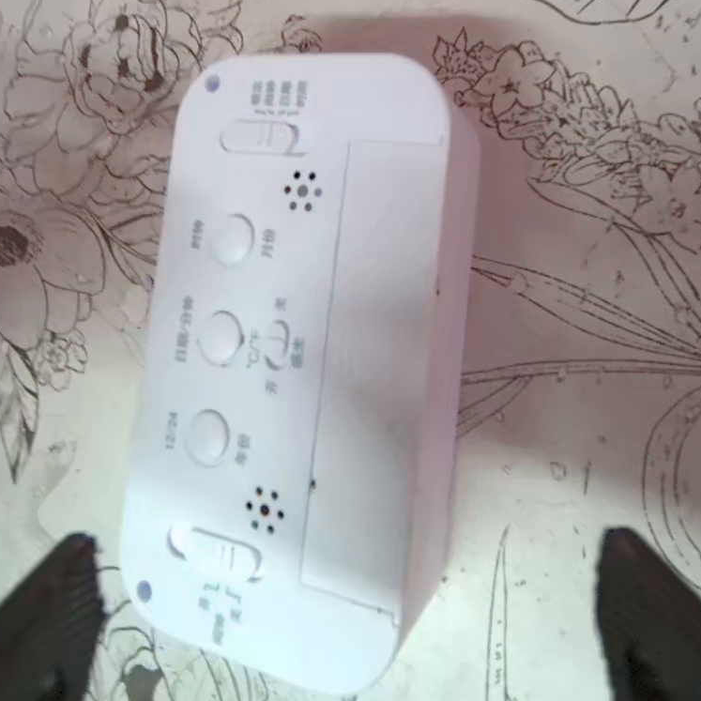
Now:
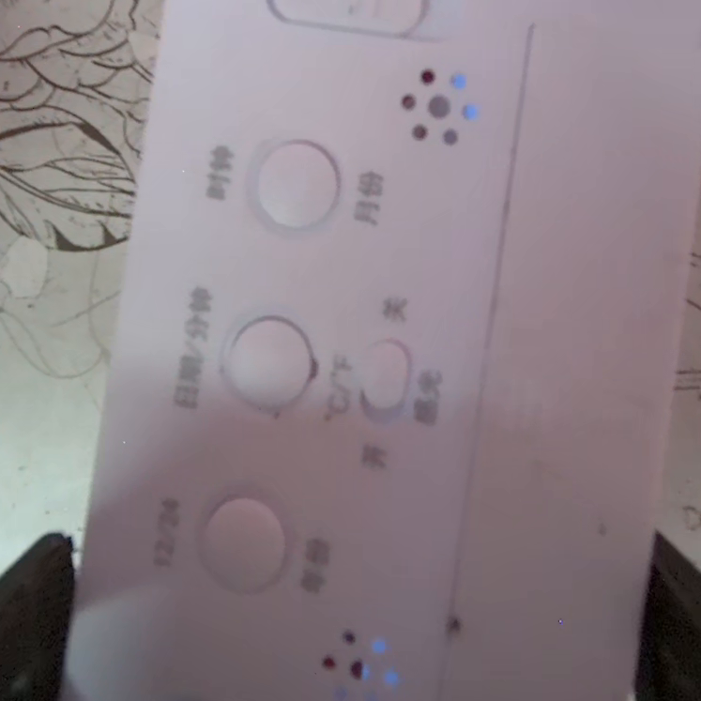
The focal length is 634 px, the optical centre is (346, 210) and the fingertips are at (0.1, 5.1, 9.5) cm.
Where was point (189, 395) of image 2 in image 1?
[181, 354]
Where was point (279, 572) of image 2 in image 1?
[223, 452]
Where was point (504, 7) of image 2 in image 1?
[335, 134]
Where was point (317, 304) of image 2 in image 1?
[243, 303]
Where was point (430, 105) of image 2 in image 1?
[298, 190]
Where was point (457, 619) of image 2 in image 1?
[314, 481]
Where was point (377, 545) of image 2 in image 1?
[273, 438]
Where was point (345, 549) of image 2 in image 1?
[257, 439]
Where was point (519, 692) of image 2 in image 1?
[352, 526]
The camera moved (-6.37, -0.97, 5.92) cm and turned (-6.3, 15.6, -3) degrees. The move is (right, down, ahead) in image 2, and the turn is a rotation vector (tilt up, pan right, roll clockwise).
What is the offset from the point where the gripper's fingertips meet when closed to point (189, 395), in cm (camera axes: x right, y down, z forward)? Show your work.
In image 1: (181, 354)
Lens distortion: small
Corrected for the turn = (181, 354) rotated by (6.3, -15.6, 3) degrees = (-24, 280)
Shift in x = -24 − 189 = -213 px
Pixels from centre = -24 − 346 = -370 px
Depth = (focal length × move right − pixels from centre × move ahead) / shift = (634 × (-6.37) − (-370) × 5.92) / (-213) = (-4038.58 − (-2190.4)) / (-213) = -1848.18 / (-213) = 8.7 cm
Right of the camera = (x − centre x) × depth / focal length = (189 − 346) × 8.7 / 634 = -2.2 cm
Down from the camera = (y − centre y) × depth / focal length = (395 − 210) × 8.7 / 634 = 2.5 cm
From the fingertips = (right, down, depth) − fingertips = (-2.2, 2.5, 8.7) − (0.1, 5.1, 9.5) = (-2.3, -2.6, -0.8) cm
Would closing now pinch that exact spot? no
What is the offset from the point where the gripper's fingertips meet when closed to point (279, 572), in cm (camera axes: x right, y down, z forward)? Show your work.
In image 1: (223, 452)
Lens distortion: small
Corrected for the turn = (223, 452) rotated by (6.3, -15.6, 3) degrees = (25, 382)
Shift in x = 25 − 279 = -254 px
Pixels from centre = 25 − 346 = -321 px
Depth = (focal length × move right − pixels from centre × move ahead) / shift = (634 × (-6.37) − (-321) × 5.92) / (-254) = (-4038.58 − (-1900.32)) / (-254) = -2138.26 / (-254) = 8.4 cm
Right of the camera ≈ -0.9 cm
Down from the camera ≈ 4.5 cm
From the fingertips = (right, down, depth) − fingertips = (-0.9, 4.5, 8.4) − (0.1, 5.1, 9.5) = (-1.0, -0.6, -1.1) cm
Would closing now pinch that exact spot? yes
